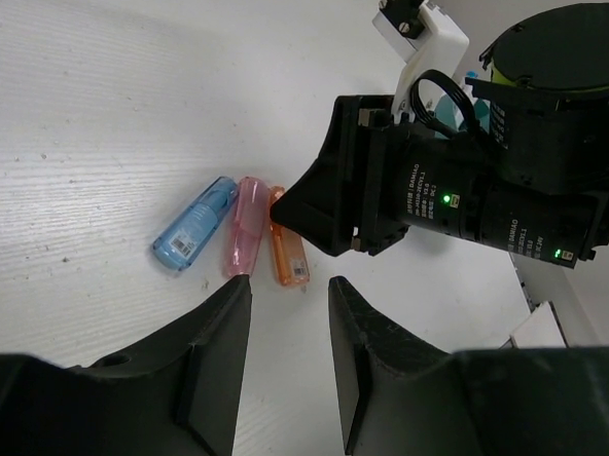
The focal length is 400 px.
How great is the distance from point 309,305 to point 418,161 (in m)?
0.157

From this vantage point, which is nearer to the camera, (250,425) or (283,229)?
(250,425)

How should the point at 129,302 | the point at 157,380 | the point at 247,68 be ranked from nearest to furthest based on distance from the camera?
the point at 157,380, the point at 129,302, the point at 247,68

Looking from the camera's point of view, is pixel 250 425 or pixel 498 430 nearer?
pixel 498 430

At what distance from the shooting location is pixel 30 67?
245 millimetres

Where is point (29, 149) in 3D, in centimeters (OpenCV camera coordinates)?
(-15.8, -4.5, 22.9)

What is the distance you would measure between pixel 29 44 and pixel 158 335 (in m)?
0.251

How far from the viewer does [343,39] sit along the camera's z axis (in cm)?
51.1

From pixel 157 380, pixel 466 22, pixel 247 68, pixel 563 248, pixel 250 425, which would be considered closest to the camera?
pixel 157 380

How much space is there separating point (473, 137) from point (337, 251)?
111mm

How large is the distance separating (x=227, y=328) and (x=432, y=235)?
1.451 ft

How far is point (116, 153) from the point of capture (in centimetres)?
26.4

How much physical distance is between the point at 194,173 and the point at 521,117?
0.719 ft

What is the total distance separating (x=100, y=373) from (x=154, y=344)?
0.070 ft

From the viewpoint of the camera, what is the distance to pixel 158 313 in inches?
9.82

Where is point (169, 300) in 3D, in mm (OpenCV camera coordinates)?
(-87, 47, 256)

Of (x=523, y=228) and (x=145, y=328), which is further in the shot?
(x=145, y=328)

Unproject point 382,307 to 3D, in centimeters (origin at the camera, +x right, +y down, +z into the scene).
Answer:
(7.7, 7.9, 39.6)

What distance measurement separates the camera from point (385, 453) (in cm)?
6.2

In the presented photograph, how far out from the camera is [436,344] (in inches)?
17.27

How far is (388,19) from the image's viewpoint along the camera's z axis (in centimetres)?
23.1

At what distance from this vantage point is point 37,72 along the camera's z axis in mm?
247

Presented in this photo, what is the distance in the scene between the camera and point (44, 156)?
0.234m
